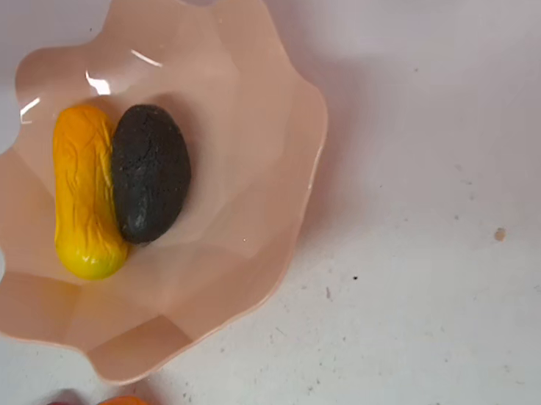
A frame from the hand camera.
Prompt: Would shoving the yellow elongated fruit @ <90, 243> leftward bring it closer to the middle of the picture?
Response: No

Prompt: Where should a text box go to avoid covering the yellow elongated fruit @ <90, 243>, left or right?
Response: Right

